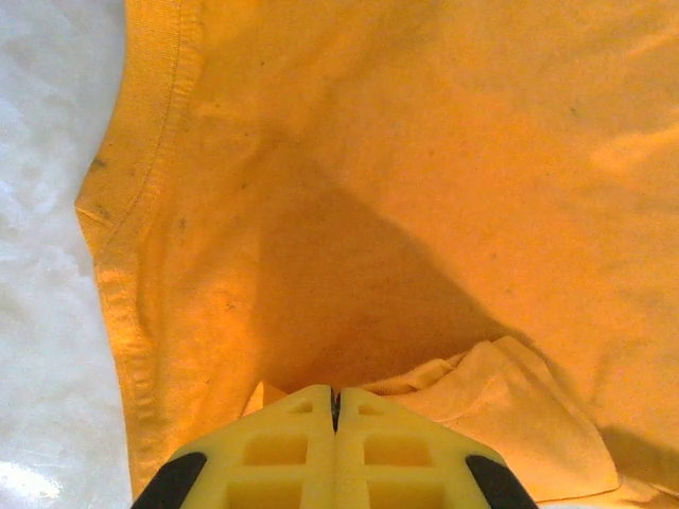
The depth of the orange cloth seen at 424,159 is 21 centimetres.
By my estimate, the spot at 127,147 is 17 centimetres from the camera.
The distance from the camera to the spot at 104,280 is 16 centimetres.
Along the camera's viewing axis, the spot at 273,366 is 18 centimetres out.
Comparing the spot at 627,313 and the spot at 333,57, the smaller distance from the camera belongs to the spot at 333,57.
Of the spot at 675,174 and the spot at 556,479, the shallower in depth is the spot at 556,479.
